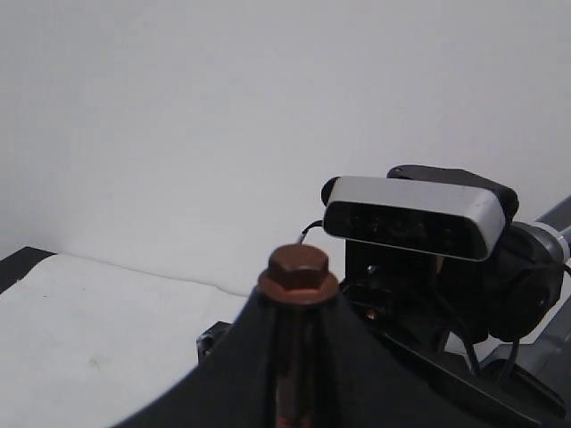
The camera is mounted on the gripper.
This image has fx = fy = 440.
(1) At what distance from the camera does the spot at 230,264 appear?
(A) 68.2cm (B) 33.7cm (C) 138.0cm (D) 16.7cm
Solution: A
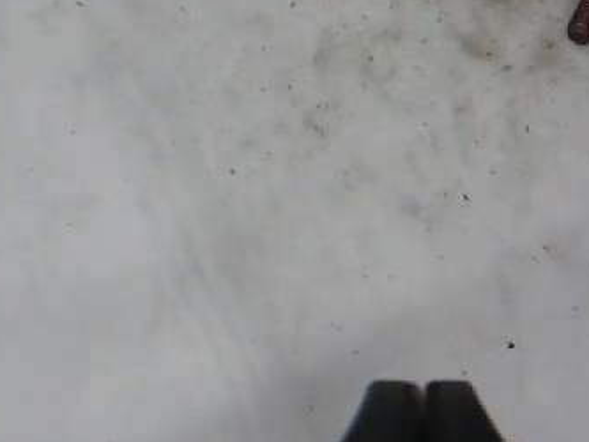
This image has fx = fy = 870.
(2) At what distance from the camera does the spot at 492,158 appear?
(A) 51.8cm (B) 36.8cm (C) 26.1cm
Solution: C
